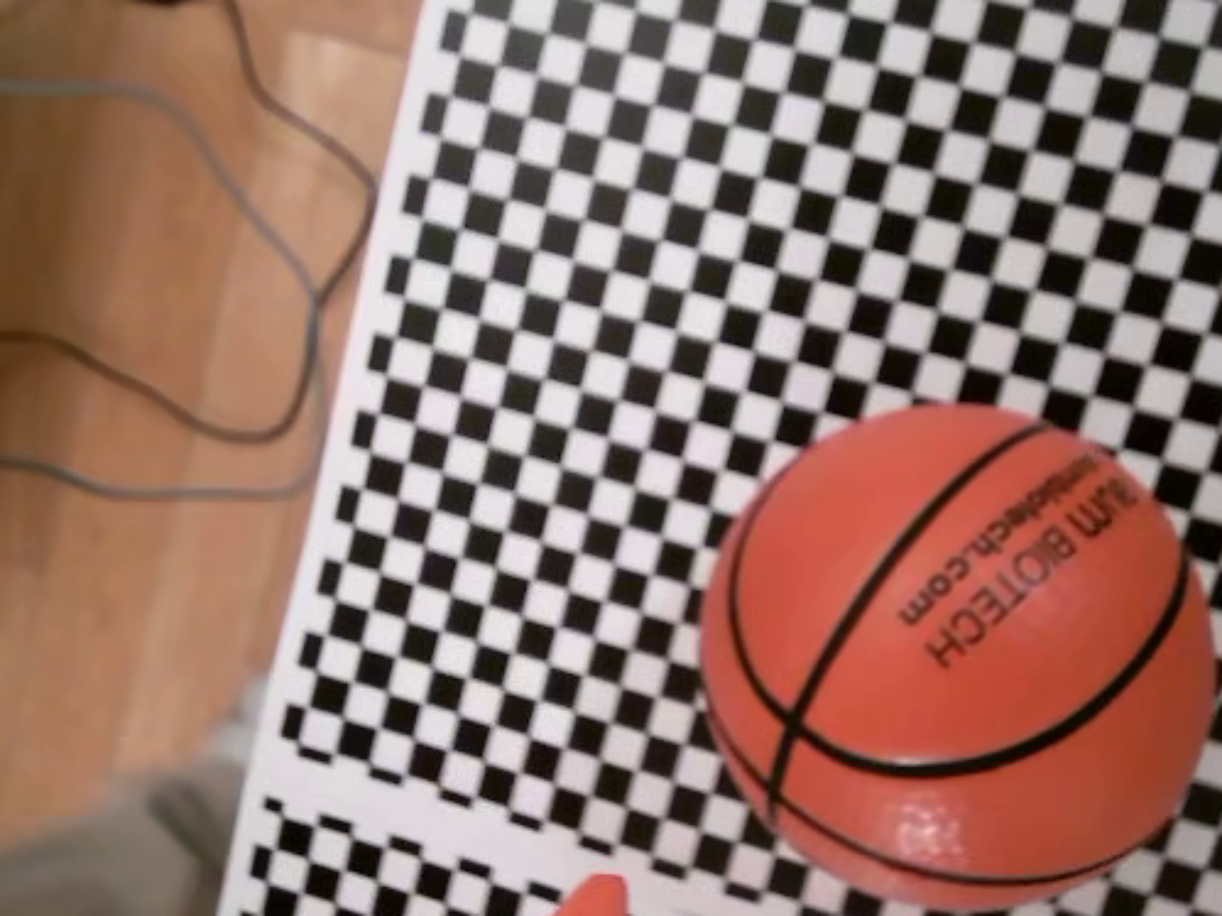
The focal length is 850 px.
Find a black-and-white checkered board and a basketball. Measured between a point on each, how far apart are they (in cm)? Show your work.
Black-and-white checkered board: at (1135, 157), depth: about 13.1 cm
Basketball: at (961, 640), depth: about 8.0 cm
Offset in the image plane: about 7.6 cm
Depth offset = 13.1 - 8.0 = 5.1 cm
Straight-line distance = sqrt(offset in the image plane^2 + depth offset^2) = sqrt(7.6^2 + 5.1^2) = 9.2 cm
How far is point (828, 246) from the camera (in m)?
0.137
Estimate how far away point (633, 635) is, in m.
0.145
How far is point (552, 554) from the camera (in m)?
0.145
